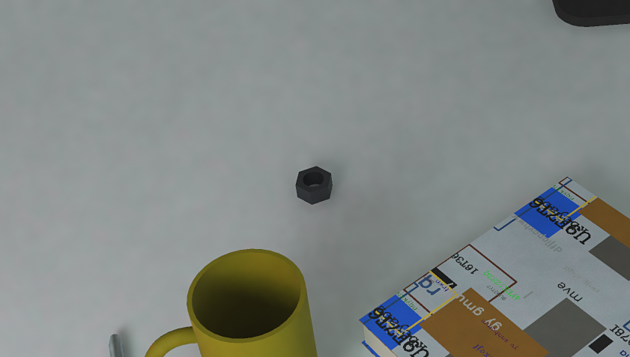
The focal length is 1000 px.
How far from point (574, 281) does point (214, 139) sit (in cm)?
32.9

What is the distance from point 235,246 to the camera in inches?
29.69

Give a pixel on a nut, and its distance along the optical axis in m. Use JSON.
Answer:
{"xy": [311, 179], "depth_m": 0.789}

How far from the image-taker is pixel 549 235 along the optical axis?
696mm

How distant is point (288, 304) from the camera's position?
626mm

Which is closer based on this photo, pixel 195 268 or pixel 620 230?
pixel 620 230

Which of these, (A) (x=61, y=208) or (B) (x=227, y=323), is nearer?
(B) (x=227, y=323)

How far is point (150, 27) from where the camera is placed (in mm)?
970

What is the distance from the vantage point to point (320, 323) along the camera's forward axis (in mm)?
694

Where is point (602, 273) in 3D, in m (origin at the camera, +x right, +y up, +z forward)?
(0.191, -0.063, 0.668)

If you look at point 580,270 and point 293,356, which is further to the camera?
point 580,270

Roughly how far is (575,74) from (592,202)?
0.585 ft

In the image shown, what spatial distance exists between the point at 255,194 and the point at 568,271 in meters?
0.252

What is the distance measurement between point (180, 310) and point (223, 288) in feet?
0.362

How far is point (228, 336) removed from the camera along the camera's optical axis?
0.644 metres

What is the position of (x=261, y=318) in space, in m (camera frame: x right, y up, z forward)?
(-0.035, -0.090, 0.647)

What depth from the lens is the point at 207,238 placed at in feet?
2.502

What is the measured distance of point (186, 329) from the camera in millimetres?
584
